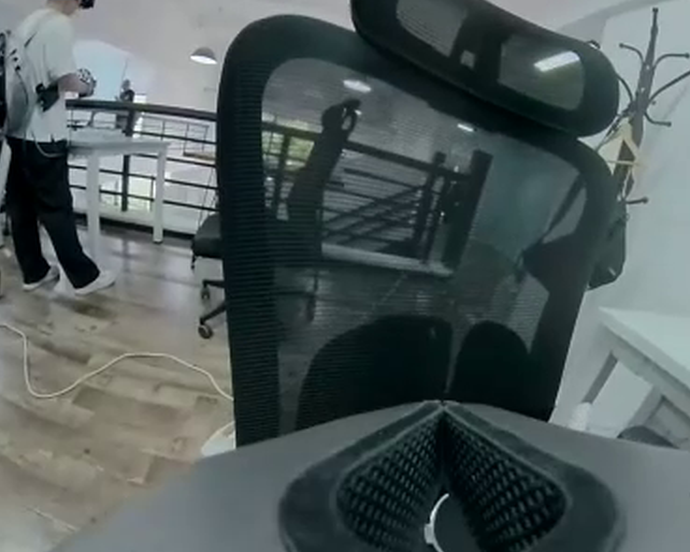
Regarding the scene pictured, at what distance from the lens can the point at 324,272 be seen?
0.264 meters

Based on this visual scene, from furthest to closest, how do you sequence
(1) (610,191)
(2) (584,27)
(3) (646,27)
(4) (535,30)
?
(2) (584,27), (3) (646,27), (1) (610,191), (4) (535,30)

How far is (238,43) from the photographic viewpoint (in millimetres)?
215

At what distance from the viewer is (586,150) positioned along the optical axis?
0.907 ft

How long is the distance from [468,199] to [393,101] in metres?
0.127

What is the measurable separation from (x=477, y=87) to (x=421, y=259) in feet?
0.664

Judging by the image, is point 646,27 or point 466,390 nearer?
point 466,390

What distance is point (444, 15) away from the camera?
0.213 m

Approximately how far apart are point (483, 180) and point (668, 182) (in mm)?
1022

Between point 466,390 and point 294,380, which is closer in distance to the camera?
point 294,380

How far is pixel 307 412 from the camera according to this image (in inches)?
11.07

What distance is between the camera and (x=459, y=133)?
0.852 feet

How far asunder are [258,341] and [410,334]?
0.147 m

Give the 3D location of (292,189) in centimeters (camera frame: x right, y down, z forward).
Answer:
(-4.7, -7.3, 24.5)

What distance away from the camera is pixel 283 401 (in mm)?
273

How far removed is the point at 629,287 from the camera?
0.704 m

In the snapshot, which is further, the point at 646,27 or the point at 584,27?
the point at 584,27

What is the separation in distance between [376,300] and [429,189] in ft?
0.401

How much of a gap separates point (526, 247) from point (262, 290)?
295 mm

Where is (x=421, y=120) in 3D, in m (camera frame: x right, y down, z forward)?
(0.069, -0.155, 0.251)

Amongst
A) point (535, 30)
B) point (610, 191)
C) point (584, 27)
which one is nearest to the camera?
point (535, 30)

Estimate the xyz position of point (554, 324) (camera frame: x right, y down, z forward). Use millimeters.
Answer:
(282, 73, 315)

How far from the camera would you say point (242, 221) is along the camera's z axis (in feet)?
0.804
